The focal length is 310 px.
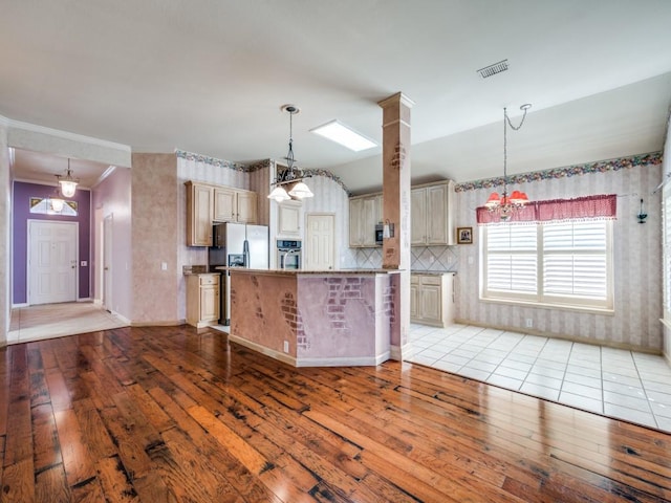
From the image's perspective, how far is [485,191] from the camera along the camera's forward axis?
5219mm

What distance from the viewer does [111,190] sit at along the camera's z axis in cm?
627

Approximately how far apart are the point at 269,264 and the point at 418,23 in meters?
4.40

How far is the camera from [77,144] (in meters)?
4.59

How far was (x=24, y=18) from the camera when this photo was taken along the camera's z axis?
2295 mm

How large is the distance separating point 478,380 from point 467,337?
5.61 ft

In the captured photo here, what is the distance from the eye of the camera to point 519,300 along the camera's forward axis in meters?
5.00

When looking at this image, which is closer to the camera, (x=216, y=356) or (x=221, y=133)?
(x=216, y=356)

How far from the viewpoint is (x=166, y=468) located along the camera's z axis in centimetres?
172

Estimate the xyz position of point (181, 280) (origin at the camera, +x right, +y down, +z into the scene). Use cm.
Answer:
(-263, 49, 524)

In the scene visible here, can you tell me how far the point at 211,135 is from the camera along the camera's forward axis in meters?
4.57

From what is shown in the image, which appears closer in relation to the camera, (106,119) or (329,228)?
(106,119)

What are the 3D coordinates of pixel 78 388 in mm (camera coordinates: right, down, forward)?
(-2322, 1234, 2764)

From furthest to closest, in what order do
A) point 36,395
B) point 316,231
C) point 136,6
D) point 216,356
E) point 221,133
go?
point 316,231, point 221,133, point 216,356, point 36,395, point 136,6

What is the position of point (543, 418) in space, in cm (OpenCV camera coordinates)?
(156, 125, 229)

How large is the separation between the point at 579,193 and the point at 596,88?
1.66 meters

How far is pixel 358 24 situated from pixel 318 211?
421cm

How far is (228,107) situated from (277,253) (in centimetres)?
281

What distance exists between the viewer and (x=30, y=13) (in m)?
2.25

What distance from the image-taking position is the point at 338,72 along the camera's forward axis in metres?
2.99

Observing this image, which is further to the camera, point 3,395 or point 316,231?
point 316,231

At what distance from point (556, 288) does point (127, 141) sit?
7.02 metres

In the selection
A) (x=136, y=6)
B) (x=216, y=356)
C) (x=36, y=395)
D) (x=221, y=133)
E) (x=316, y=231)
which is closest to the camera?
(x=136, y=6)
